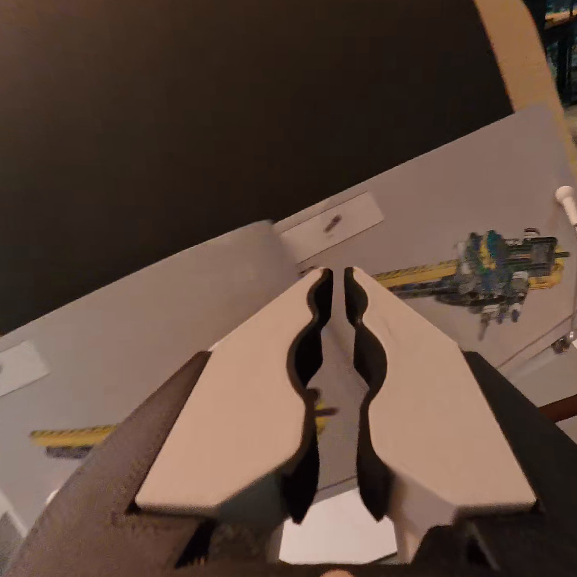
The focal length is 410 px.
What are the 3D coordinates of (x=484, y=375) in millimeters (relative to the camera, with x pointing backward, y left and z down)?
(-84, -44, 19)

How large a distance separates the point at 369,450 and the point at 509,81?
23.8 centimetres

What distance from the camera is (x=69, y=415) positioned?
0.193 m

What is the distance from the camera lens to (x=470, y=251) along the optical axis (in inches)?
8.10

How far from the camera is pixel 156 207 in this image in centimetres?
20.4

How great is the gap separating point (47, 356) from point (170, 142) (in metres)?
0.110

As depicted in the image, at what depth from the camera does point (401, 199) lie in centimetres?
20.5

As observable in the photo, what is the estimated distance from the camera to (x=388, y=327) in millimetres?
103

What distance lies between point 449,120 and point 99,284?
7.67 inches

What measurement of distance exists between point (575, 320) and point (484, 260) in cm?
6.9

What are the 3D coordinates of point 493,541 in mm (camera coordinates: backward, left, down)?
(-54, -30, 37)

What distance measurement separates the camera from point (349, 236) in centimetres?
19.9

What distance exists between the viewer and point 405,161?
21.2 cm

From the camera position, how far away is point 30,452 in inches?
7.99

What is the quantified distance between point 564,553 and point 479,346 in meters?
0.159

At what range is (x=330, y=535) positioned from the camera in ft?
1.010

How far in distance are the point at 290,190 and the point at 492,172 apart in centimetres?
11.0

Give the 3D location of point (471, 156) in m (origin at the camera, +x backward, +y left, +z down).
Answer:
(-0.213, -0.100, -0.071)
